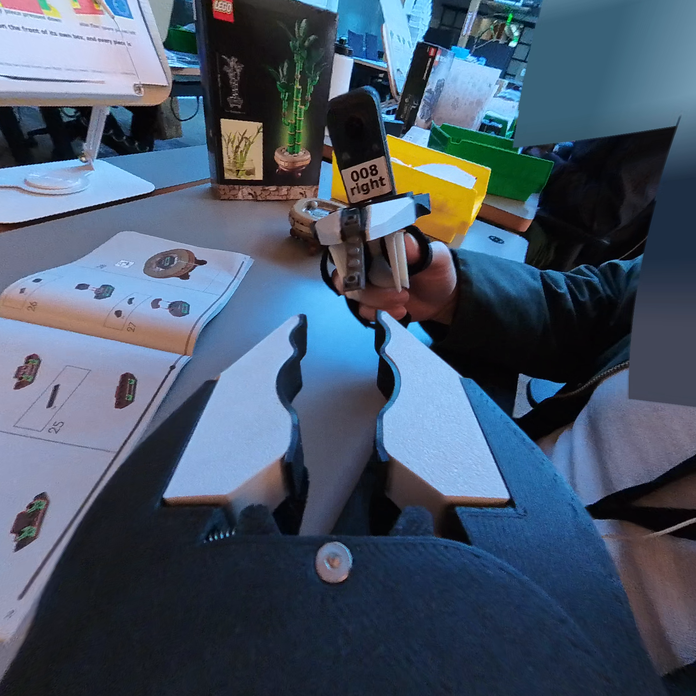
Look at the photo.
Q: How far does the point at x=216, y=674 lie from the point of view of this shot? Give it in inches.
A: About 1.6 in.
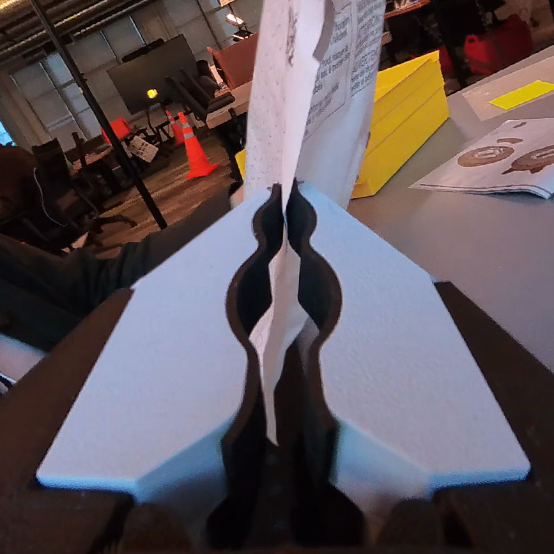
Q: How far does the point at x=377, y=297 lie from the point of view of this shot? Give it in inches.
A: About 3.7 in.
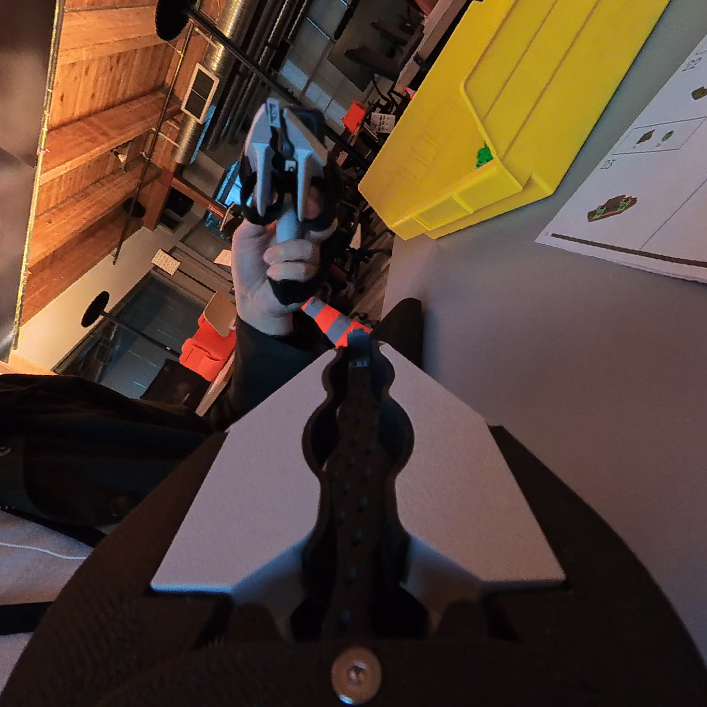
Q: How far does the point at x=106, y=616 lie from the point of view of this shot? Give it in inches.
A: About 2.3 in.
